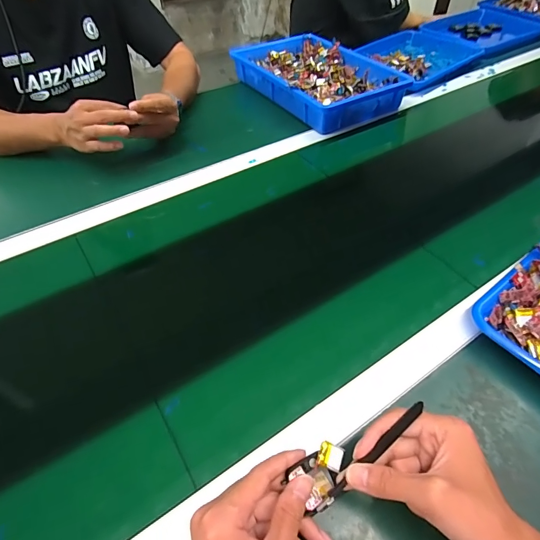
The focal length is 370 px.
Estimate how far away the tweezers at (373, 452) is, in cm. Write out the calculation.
Edge pixels: (329, 496), (423, 404)
Actual span across the line of sight ≈ 10.7 cm
Span in the image = √((423 - 329)² + (496 - 404)²) = 132 px
Depth = focal length · actual span / span in the image = 370 · 10.7 / 132 = 30.0 cm
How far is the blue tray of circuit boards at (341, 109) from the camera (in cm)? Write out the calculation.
Edge pixels: (236, 47), (387, 115)
Actual span across the line of sight ≈ 37.6 cm
Span in the image = √((387 - 236)² + (115 - 47)²) = 166 px
Depth = focal length · actual span / span in the image = 370 · 37.6 / 166 = 83.8 cm
